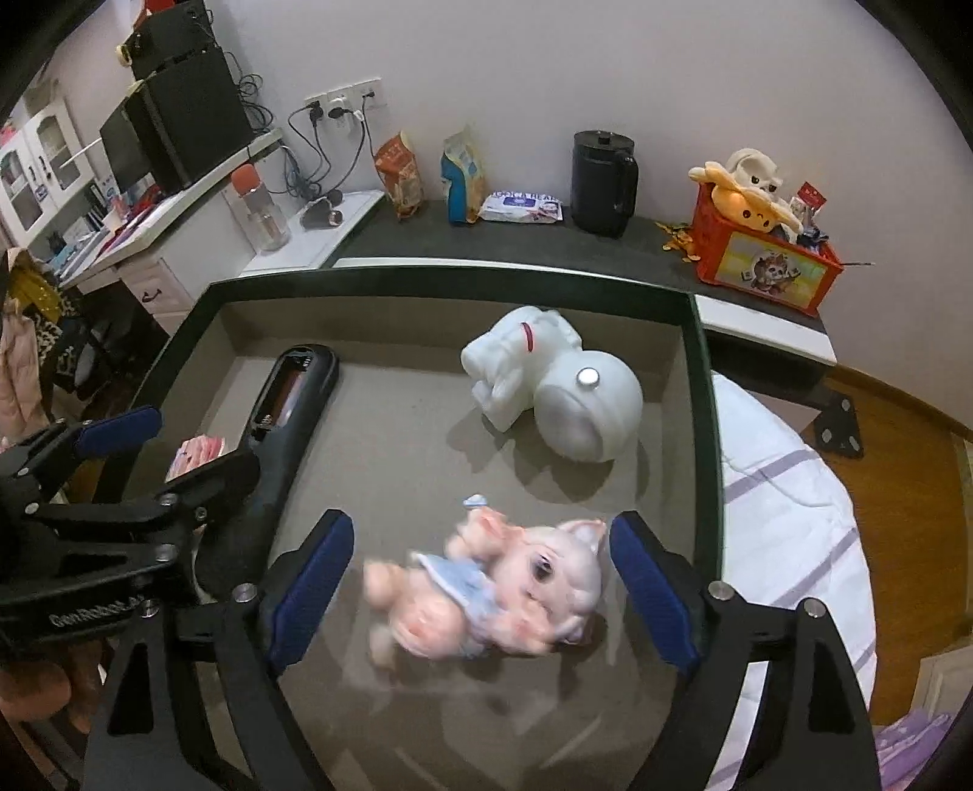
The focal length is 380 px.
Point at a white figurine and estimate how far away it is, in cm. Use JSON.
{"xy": [532, 361], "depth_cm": 13.3}
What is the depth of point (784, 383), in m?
0.62
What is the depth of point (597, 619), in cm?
12.6
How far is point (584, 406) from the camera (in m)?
0.12
